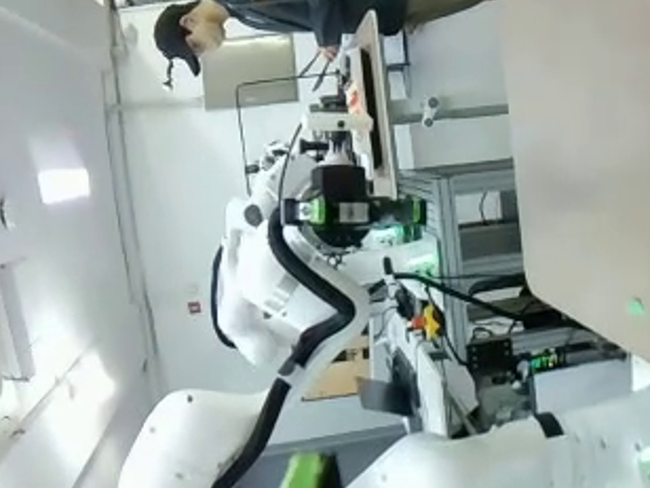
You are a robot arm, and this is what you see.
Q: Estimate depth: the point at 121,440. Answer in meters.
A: roughly 5.138 m
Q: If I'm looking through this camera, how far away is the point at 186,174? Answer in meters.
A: roughly 6.220 m
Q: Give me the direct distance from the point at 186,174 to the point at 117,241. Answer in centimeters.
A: roughly 81.3 cm
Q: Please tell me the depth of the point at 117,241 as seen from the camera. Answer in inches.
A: roughly 231.1 in
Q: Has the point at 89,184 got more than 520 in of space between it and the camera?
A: no
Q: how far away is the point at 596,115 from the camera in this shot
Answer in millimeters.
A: roughly 728 mm
